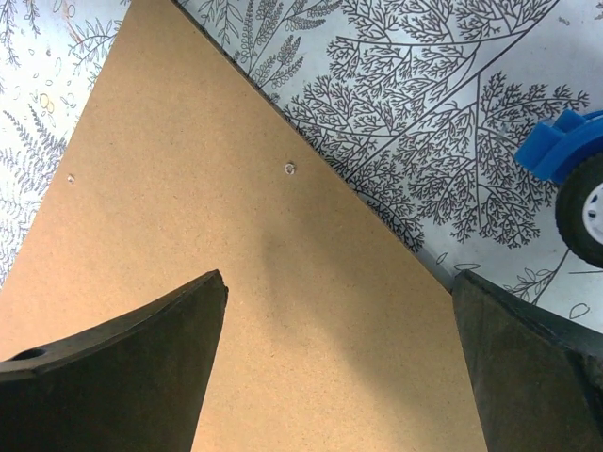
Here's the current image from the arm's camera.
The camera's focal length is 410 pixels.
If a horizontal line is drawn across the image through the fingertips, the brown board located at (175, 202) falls above it.
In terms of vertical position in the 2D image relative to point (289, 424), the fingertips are further up.
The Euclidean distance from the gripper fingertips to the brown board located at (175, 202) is 9.9 cm.
